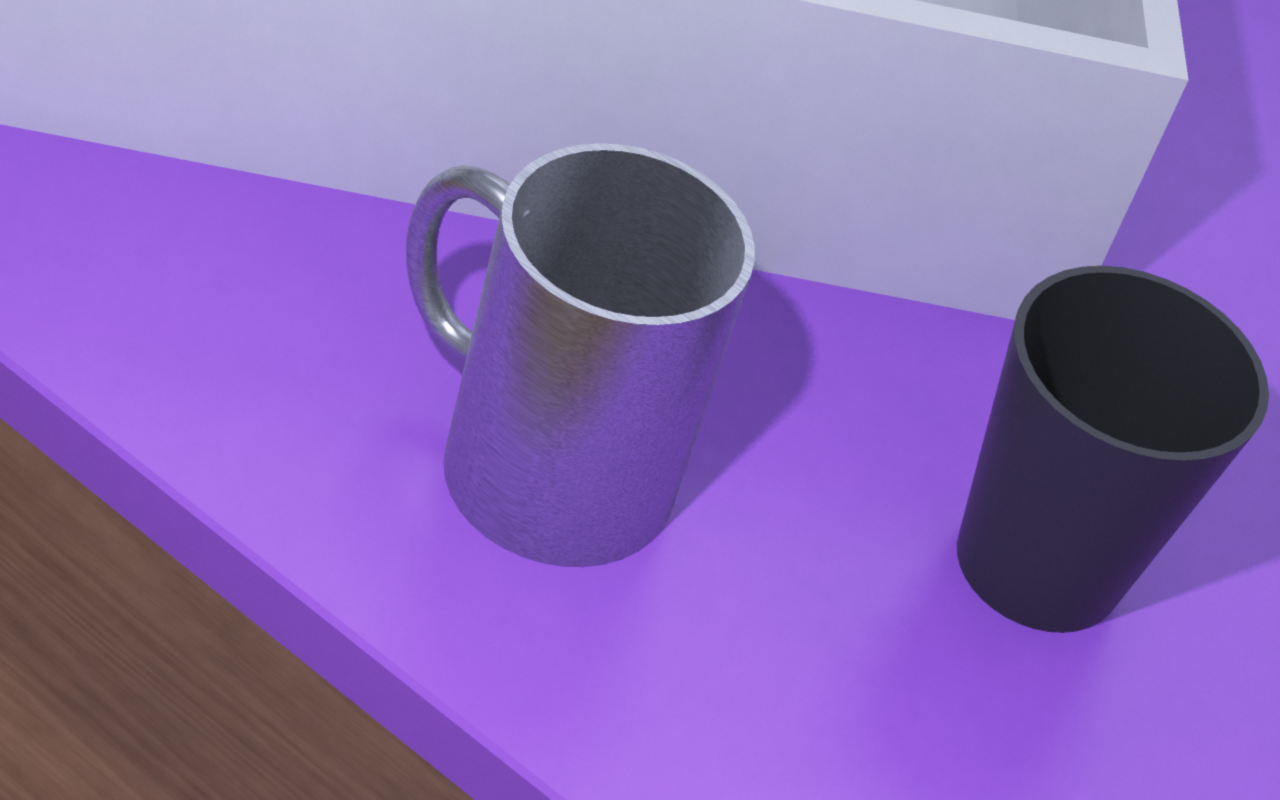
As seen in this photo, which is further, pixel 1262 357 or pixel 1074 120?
pixel 1262 357

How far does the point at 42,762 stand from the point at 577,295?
3.008 ft

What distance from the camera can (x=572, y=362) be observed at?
764 millimetres

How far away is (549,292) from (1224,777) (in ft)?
0.879

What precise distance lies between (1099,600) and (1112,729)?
1.62 inches

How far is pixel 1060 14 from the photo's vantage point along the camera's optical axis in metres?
1.002

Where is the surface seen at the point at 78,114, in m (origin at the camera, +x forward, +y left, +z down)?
(0.905, 0.193, -0.098)

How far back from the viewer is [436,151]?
2.981 feet

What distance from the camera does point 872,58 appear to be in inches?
34.21

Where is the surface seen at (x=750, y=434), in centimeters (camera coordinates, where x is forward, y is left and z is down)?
(88.5, -3.7, 1.2)

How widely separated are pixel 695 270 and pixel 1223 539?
0.714ft

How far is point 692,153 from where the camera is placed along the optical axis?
0.903 meters

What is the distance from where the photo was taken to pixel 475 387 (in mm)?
803

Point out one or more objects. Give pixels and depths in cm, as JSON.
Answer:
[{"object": "cup", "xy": [1079, 484], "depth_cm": 79.2}]

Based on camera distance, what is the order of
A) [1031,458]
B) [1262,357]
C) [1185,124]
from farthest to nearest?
[1185,124] > [1262,357] > [1031,458]

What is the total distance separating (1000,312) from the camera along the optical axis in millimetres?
949

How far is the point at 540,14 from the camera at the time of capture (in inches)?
33.99

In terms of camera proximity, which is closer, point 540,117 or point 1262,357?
point 540,117
